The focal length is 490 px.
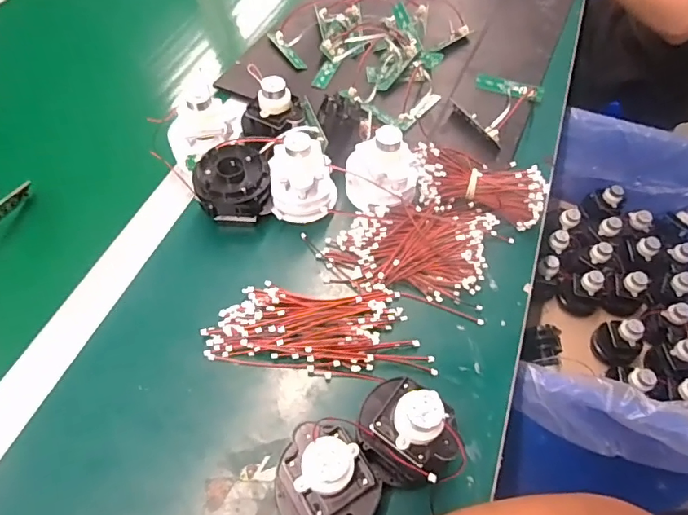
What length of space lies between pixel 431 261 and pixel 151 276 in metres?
0.258

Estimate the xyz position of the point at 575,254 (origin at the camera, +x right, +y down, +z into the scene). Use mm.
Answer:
(410, -5, 864)

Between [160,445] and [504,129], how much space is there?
0.476 m

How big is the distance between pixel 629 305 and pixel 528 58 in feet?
1.557

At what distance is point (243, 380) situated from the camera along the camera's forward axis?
1.299 feet

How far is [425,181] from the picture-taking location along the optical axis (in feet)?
1.590

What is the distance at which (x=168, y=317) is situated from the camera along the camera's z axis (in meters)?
0.426

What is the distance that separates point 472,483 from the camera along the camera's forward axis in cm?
36.0

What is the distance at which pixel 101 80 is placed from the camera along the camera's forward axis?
74.5cm

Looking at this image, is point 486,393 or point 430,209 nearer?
point 486,393

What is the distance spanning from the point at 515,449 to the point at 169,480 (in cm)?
57.5

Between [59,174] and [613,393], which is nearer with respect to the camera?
[613,393]

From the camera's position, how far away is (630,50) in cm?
92.7

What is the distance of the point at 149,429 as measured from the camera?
36.5cm

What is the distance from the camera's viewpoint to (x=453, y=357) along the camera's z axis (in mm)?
416

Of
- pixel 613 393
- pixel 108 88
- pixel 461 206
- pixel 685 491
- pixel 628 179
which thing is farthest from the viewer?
pixel 628 179

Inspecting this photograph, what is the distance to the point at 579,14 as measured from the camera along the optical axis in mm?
730

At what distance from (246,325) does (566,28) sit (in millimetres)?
626

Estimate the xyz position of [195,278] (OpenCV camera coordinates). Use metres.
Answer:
(-0.138, 0.019, 0.451)

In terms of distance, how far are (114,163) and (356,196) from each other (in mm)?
452

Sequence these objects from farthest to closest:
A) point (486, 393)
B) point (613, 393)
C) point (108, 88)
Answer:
point (108, 88) → point (613, 393) → point (486, 393)

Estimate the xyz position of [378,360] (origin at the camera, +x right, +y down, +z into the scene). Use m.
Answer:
(0.029, 0.086, 0.406)

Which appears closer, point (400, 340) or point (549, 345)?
point (400, 340)
